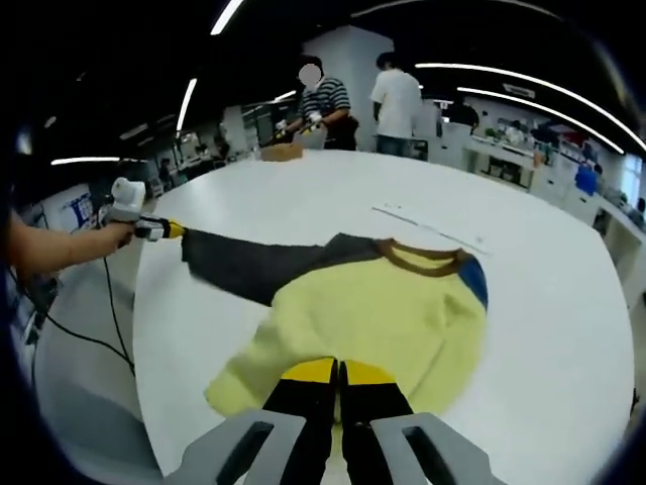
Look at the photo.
the point at 446,191 camera depth	55cm
camera depth of the yellow sweatshirt at 380,312	23cm
depth to the brown collar at 424,261	30cm
the dark grey sleeve at 251,268 distance from lens	34cm
z offset the point at 444,199 from the point at 354,308	26cm
